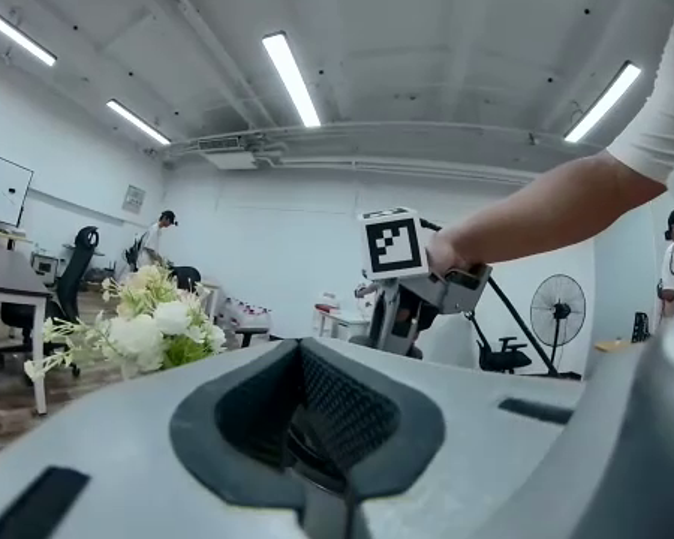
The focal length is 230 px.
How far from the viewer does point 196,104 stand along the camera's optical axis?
2573 mm

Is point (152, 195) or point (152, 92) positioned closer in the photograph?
point (152, 92)

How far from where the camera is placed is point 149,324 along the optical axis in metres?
0.170

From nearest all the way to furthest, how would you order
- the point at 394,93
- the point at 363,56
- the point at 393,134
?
the point at 363,56 < the point at 394,93 < the point at 393,134

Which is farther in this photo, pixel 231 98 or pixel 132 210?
pixel 132 210

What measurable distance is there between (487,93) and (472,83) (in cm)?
31.9

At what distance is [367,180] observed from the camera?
3.496m

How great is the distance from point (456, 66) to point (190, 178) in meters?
5.239

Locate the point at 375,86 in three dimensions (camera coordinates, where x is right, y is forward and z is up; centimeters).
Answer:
(64.5, 256.7, 251.8)

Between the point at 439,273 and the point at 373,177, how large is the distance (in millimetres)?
3584

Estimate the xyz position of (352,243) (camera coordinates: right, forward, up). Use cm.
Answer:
(24.2, 342.6, 38.9)

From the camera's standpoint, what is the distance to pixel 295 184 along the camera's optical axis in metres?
3.651

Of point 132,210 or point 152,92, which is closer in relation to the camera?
point 152,92

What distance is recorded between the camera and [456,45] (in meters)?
1.783

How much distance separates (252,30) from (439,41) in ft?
7.231

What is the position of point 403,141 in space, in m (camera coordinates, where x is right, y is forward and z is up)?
(1.172, 3.364, 2.056)

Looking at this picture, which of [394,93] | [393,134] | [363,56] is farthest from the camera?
[393,134]

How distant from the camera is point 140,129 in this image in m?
2.765

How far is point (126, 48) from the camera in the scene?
1230mm

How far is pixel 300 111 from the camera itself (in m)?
2.059

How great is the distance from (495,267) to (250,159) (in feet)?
13.714

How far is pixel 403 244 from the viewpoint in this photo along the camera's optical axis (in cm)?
23.6

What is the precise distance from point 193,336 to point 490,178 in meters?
3.738
